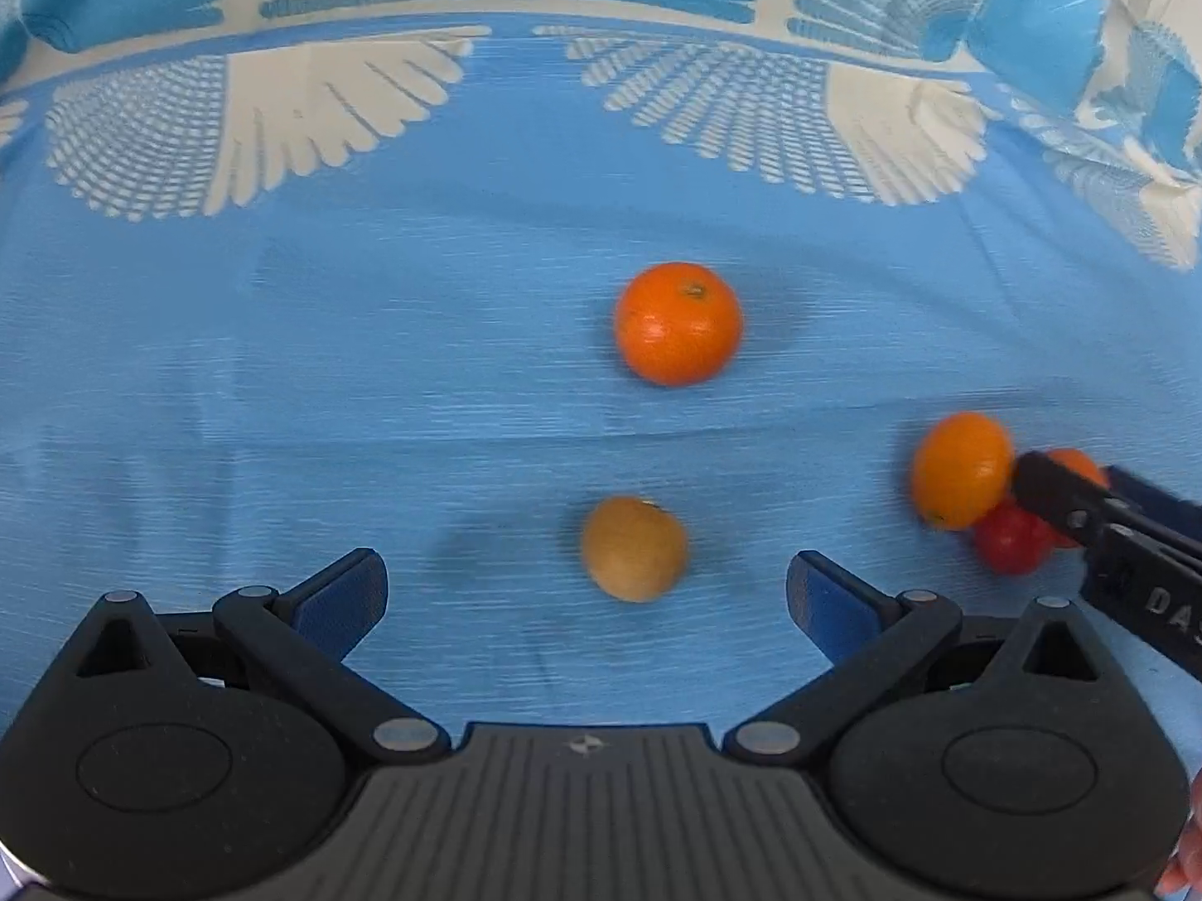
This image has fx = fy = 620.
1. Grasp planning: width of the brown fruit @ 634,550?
27 mm
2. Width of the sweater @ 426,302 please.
No sweater in this image
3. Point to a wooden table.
Not in the image
